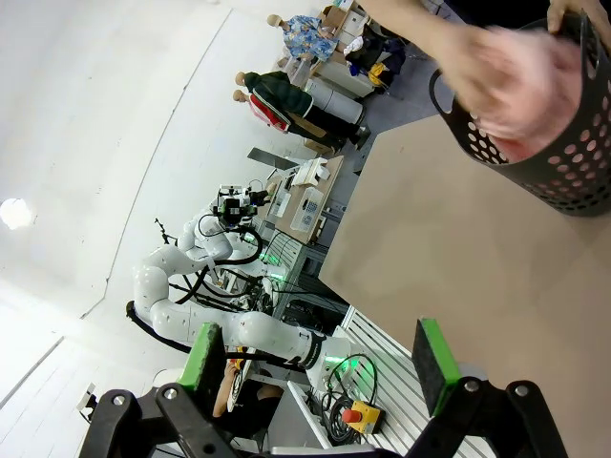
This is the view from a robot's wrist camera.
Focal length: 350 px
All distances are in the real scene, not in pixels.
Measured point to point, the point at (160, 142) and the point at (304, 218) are 95.9 inches apart.
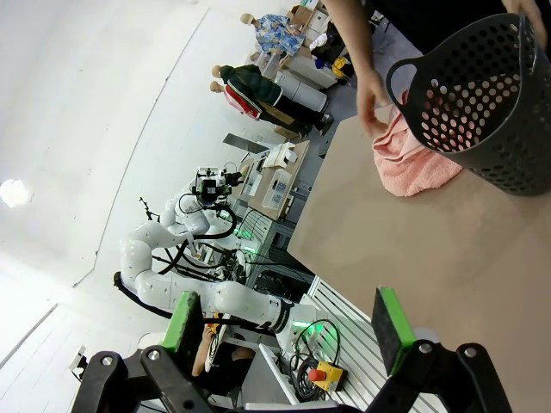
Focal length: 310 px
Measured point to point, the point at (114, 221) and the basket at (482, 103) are 163.0 inches apart.
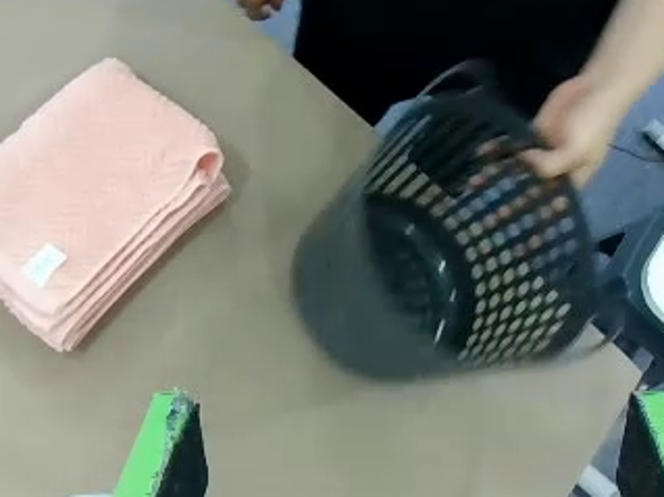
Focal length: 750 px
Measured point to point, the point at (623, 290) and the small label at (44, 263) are 45.2 inches apart.
